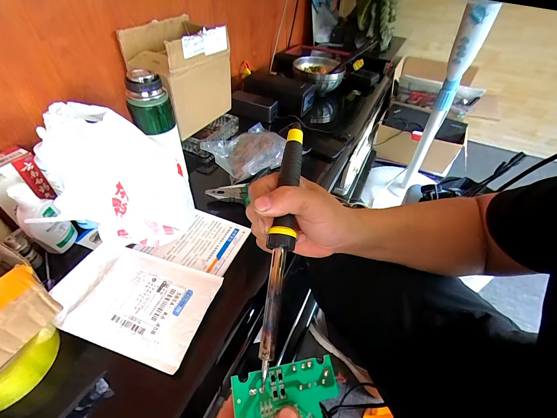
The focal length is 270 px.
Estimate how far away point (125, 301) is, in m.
0.35
